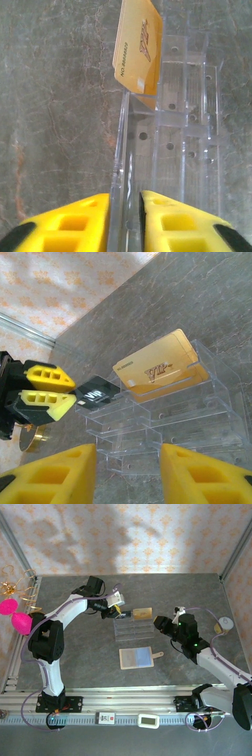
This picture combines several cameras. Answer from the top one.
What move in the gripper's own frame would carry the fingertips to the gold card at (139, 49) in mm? 10 right, 57 up and 84 forward
